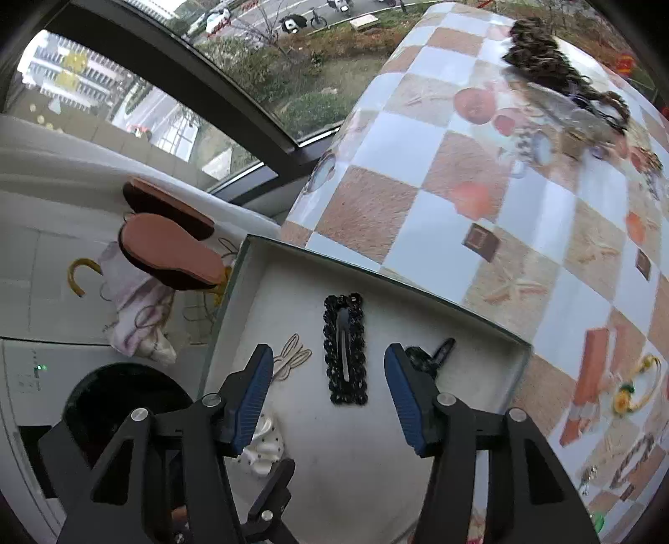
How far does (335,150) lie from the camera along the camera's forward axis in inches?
8.35

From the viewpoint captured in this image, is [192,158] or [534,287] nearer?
[534,287]

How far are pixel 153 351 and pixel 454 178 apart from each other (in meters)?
0.563

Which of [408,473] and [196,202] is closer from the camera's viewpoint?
[408,473]

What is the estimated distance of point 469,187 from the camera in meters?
0.161

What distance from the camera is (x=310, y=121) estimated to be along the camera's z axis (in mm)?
1308

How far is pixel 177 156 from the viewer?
216.9 cm

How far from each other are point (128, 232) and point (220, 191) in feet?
1.962

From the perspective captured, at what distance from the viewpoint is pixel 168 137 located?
2.159 m

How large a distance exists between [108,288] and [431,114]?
619 millimetres

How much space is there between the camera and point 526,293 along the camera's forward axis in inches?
5.47

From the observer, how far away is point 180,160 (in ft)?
7.011

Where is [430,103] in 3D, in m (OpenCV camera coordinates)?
(0.094, -0.165, 0.177)

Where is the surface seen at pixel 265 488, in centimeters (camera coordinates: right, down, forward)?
(-3.9, 12.9, 12.2)

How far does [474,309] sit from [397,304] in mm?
55

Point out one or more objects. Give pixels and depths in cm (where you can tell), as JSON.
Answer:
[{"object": "dark patterned scrunchie", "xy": [539, 58]}, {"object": "washing machine", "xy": [104, 401]}, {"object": "black beaded clip", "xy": [346, 347], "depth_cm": 17.5}]

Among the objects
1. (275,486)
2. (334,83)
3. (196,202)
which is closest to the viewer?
(275,486)

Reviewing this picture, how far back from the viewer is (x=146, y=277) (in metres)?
0.450
